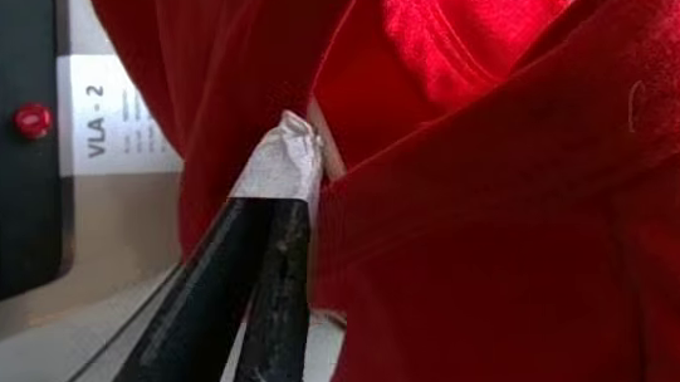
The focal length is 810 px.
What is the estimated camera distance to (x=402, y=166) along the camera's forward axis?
0.376ft

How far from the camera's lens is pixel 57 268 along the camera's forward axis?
66.9 cm

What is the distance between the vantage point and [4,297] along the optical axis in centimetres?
66.0

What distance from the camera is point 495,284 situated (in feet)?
0.388

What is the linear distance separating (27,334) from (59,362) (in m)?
0.034

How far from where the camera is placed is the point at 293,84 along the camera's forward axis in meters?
0.139

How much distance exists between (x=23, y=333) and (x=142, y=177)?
0.150 meters

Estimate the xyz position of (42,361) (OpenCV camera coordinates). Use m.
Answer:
(-0.230, 0.132, 0.661)

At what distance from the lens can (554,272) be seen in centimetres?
11.0

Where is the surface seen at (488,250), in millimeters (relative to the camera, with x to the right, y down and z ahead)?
(22, 9, 117)

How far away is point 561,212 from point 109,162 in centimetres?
62.1

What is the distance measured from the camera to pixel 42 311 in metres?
0.657

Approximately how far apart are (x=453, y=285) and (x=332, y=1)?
1.93 inches

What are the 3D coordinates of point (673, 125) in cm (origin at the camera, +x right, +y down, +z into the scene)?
(3.7, -0.7, 8.7)

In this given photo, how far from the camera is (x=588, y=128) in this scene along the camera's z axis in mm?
90

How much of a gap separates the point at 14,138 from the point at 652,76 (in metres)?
0.656

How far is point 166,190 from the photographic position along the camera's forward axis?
69.7 centimetres
